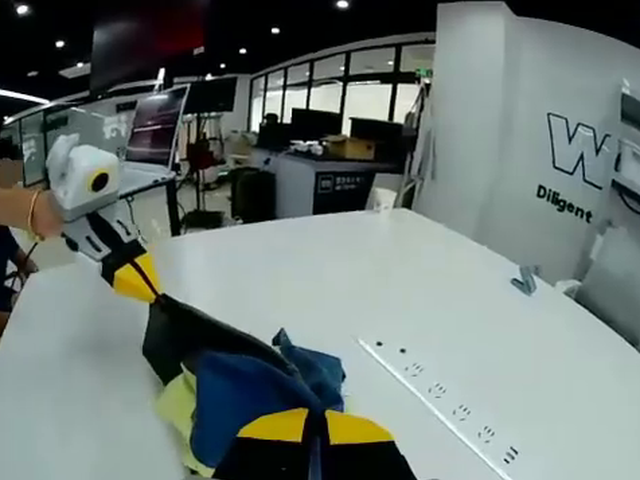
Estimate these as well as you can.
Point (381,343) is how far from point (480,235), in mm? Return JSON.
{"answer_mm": 2399}
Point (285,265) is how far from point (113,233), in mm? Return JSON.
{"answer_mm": 339}
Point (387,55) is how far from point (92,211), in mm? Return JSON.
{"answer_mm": 4419}
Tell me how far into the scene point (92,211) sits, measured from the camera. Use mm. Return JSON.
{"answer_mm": 231}
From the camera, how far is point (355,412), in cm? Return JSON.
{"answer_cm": 26.0}
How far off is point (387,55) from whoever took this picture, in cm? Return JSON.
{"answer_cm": 349.1}
